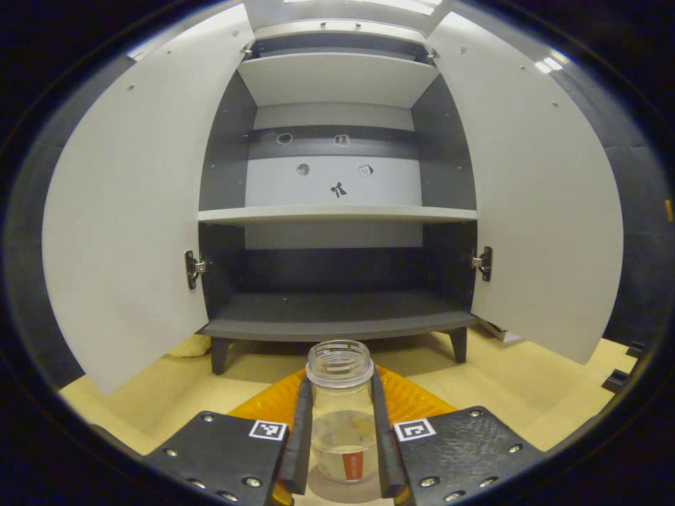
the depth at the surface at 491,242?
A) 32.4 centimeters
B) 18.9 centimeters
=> A)
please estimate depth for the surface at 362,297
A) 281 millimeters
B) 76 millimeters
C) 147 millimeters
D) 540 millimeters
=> D)
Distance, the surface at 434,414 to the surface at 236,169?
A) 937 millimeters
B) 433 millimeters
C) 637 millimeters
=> C)
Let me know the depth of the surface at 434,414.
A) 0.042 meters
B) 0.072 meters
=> B)
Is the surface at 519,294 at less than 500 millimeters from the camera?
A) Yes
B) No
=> A)
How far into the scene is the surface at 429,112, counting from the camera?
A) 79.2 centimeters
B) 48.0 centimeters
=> B)
